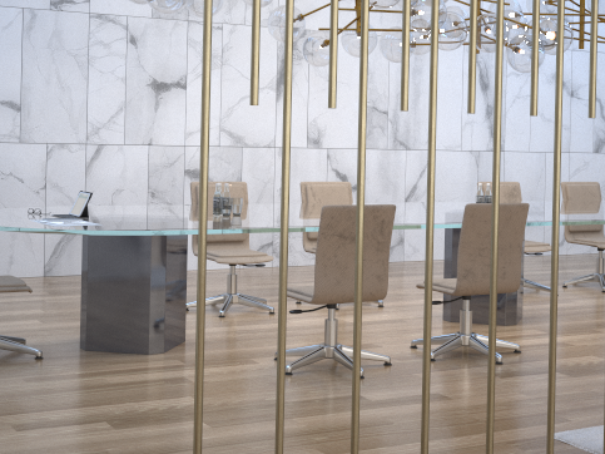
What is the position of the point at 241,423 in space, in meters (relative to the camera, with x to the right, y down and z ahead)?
(-0.29, 0.94, 5.44)

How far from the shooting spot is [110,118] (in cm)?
1076

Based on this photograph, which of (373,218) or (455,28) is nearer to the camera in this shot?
(373,218)

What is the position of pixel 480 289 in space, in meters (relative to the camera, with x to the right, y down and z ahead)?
(1.11, 0.39, 6.95)

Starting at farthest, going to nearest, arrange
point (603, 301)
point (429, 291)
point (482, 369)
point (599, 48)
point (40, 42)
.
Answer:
point (599, 48)
point (40, 42)
point (603, 301)
point (482, 369)
point (429, 291)

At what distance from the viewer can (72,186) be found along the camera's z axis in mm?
10646

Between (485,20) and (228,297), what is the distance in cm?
291

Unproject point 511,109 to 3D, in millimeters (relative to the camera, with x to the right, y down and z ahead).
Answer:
(2471, -1381, 12968)

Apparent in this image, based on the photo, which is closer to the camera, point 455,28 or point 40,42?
point 455,28

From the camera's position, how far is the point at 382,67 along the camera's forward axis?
39.7 feet

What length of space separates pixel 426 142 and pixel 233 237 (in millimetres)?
4065

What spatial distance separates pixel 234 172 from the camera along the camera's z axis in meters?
11.4

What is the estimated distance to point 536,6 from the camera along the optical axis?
3.39 metres

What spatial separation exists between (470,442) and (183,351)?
2513mm

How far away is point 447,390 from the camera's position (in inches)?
244

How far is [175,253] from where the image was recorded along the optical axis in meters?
7.23

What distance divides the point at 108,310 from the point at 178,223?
30.6 inches

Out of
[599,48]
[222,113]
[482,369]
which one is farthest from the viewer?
[599,48]

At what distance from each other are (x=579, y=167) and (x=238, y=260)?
20.9ft

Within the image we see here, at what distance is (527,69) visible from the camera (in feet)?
25.6

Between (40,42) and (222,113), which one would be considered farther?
(222,113)

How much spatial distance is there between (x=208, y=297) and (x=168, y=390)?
2.74m

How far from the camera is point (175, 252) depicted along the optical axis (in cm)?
723
